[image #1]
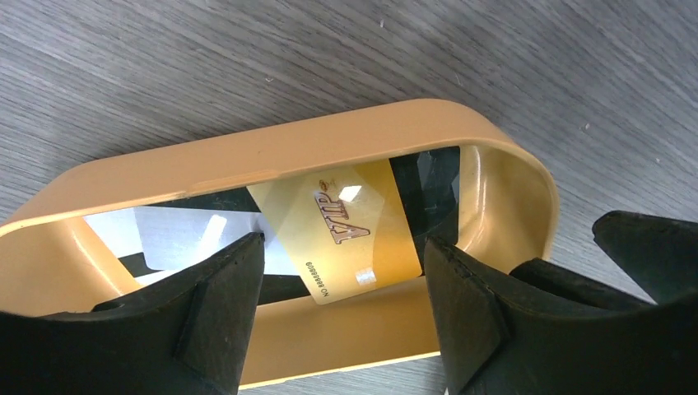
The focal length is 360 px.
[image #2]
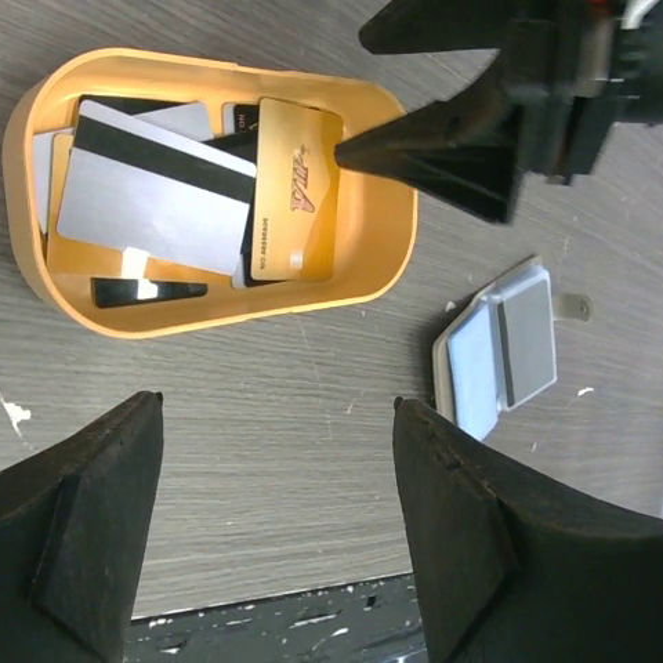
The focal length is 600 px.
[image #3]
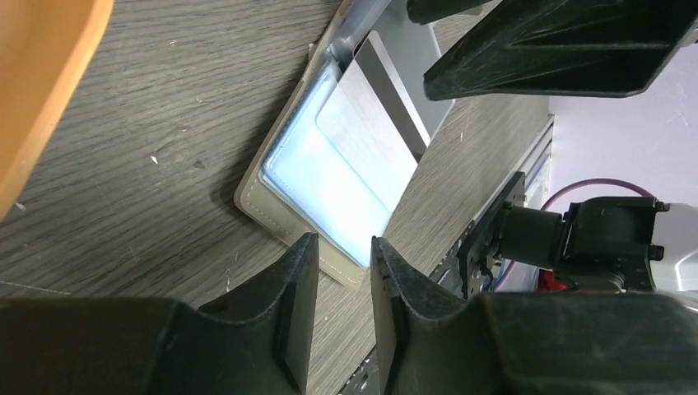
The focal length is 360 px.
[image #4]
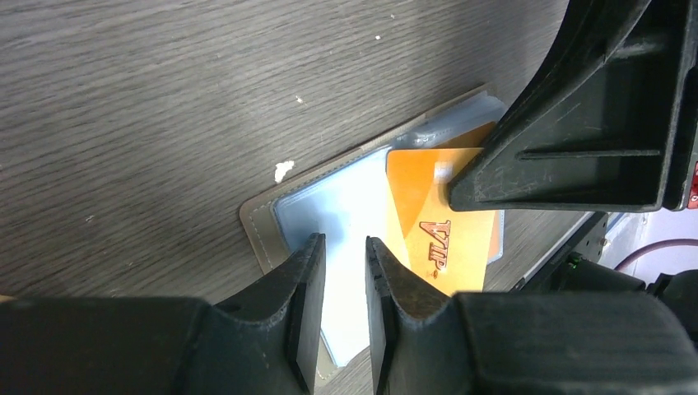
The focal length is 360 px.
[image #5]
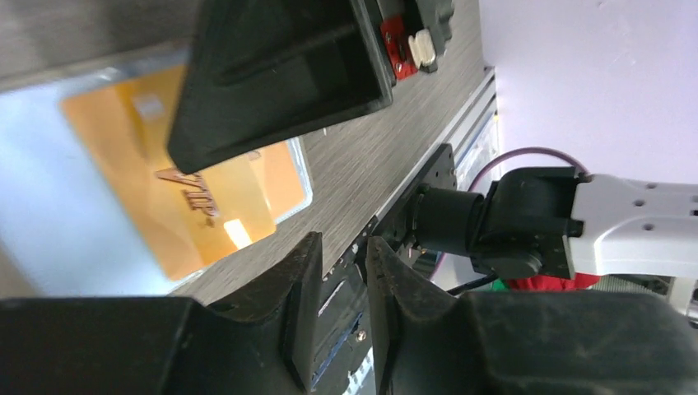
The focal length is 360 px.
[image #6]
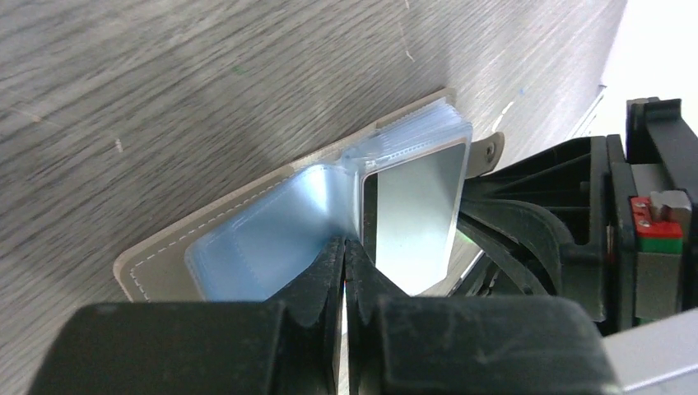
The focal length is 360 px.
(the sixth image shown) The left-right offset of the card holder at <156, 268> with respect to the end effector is 2.0 inches left.
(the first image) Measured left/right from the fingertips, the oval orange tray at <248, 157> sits 1.1 inches left.
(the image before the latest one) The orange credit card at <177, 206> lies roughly 2.9 inches from the fingertips.
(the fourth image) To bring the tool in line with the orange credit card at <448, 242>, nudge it right.
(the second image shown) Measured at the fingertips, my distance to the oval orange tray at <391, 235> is 7.3 inches.
